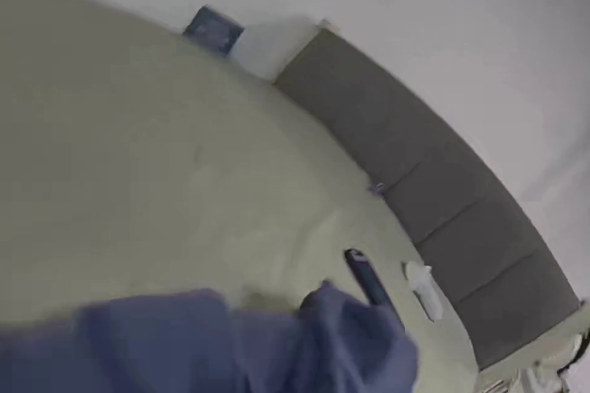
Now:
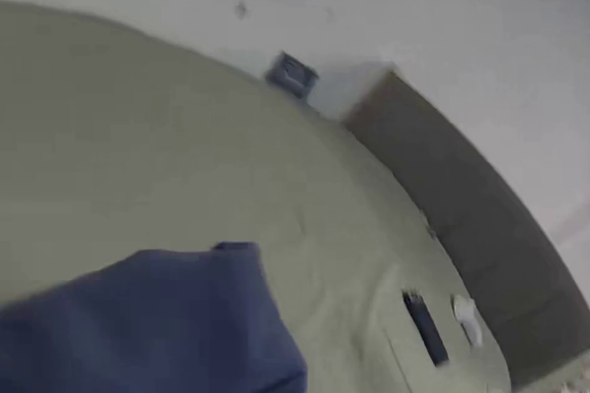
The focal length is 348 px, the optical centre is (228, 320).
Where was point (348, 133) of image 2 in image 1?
[278, 91]
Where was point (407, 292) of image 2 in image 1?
[349, 250]
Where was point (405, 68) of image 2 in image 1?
[341, 25]
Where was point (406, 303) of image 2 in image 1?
[349, 261]
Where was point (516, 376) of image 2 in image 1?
[481, 353]
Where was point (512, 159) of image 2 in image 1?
[456, 130]
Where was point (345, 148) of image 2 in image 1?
[272, 103]
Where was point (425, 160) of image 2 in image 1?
[364, 115]
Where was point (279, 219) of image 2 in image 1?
[167, 144]
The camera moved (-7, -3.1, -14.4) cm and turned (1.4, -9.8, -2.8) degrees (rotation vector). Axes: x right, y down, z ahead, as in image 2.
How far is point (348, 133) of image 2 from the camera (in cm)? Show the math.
In image 1: (278, 91)
Lens distortion: too large to triangulate
Depth by eye ≈ 107.2 cm
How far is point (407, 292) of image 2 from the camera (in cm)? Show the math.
In image 1: (349, 250)
Lens distortion: too large to triangulate
Depth by eye ≈ 61.5 cm
